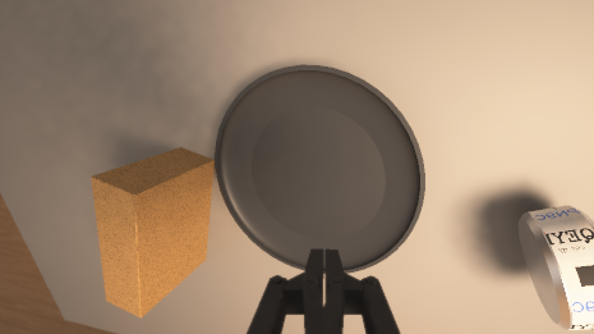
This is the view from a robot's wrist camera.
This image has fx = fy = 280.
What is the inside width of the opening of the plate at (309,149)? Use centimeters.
20.5cm.
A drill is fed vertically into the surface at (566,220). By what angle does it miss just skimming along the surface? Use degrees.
10 deg.
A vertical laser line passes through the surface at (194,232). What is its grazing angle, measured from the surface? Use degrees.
0 deg.
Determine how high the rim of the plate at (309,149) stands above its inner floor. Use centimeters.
1.4cm.
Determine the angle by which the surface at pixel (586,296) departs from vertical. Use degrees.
79 deg.
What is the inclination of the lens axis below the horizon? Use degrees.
62 deg.
